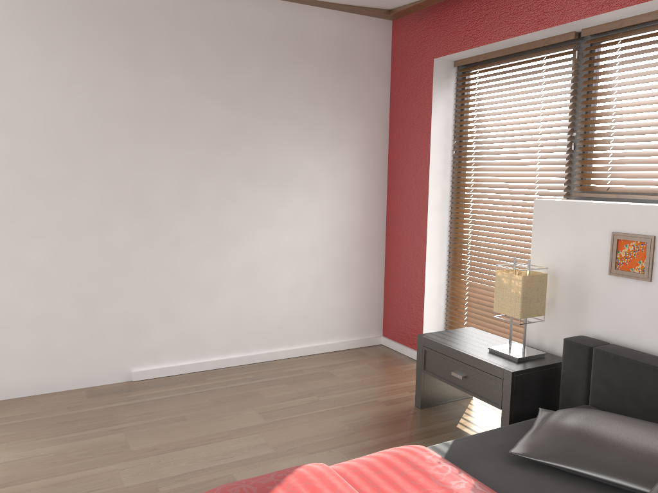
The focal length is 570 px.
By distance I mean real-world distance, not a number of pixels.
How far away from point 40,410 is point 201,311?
3.55 ft

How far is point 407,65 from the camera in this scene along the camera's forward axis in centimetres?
408

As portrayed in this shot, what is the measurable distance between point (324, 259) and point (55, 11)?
7.44 ft

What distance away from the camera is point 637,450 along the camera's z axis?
6.09 ft

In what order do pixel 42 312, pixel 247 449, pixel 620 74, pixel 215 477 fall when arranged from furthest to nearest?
1. pixel 42 312
2. pixel 620 74
3. pixel 247 449
4. pixel 215 477

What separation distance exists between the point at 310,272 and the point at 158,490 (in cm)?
203

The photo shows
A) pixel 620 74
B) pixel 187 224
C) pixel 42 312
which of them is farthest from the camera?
pixel 187 224

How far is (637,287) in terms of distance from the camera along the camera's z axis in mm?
2536

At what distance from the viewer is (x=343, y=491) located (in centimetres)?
171

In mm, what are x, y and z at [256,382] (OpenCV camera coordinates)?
(-460, 861, 3593)

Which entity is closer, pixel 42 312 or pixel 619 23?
pixel 619 23

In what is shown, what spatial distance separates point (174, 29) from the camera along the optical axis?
11.4ft

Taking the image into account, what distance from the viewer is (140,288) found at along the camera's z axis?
3549mm

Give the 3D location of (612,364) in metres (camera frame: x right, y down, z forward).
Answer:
(1.22, 0.51, 2.45)

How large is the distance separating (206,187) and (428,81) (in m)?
1.66

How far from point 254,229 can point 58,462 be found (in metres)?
1.84

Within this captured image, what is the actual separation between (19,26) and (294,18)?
1.67 meters

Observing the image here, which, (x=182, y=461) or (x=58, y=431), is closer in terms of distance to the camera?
(x=182, y=461)

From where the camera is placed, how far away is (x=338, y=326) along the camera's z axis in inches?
169

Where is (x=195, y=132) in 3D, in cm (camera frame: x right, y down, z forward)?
(-85, -72, 360)

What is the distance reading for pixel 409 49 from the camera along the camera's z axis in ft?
13.3

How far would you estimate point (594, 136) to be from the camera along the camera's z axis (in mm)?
2992

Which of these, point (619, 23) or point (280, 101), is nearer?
point (619, 23)
